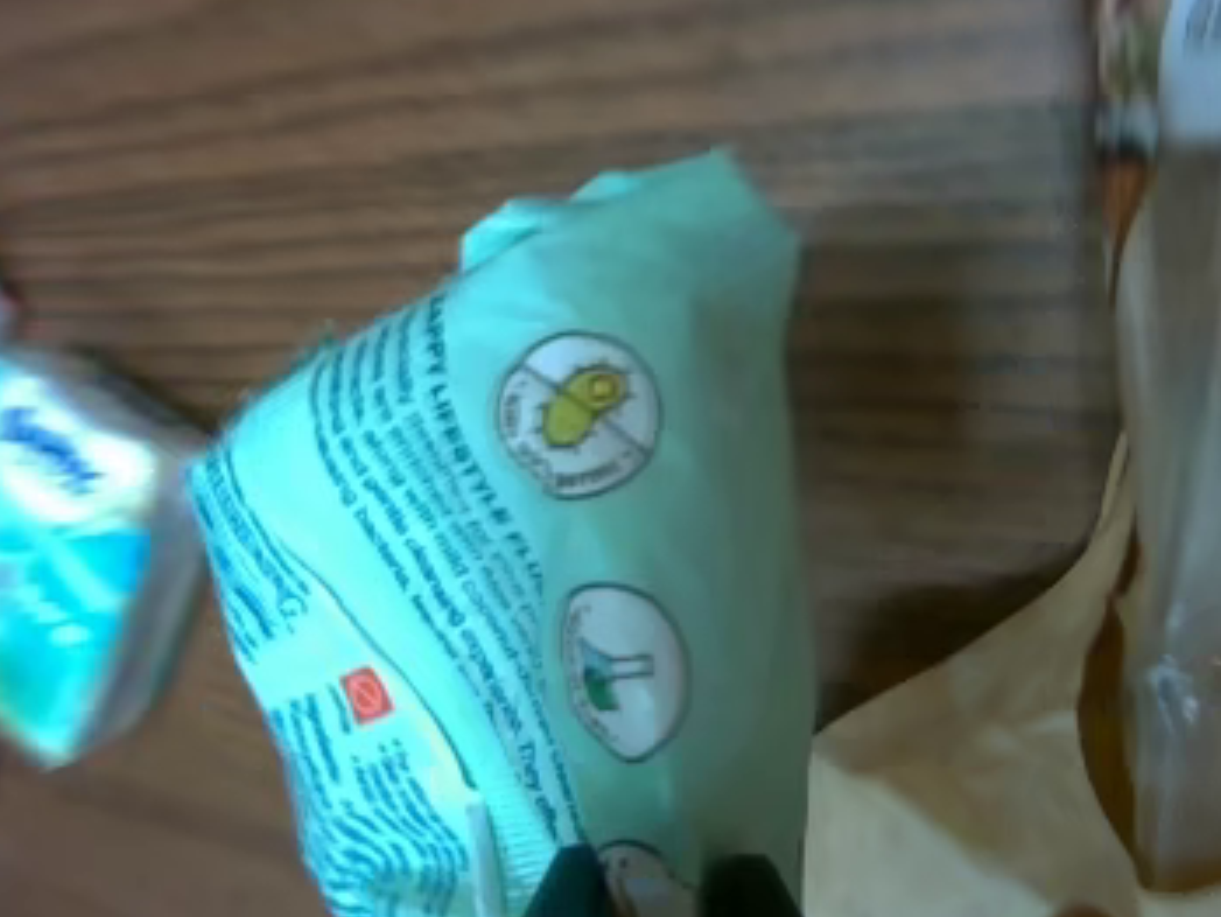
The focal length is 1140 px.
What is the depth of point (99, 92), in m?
0.24
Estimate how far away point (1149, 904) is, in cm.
16.0
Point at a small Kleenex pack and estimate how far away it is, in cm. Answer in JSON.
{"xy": [54, 575], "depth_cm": 23.0}
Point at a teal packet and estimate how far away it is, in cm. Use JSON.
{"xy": [495, 495], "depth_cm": 8.8}
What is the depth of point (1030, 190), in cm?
18.8
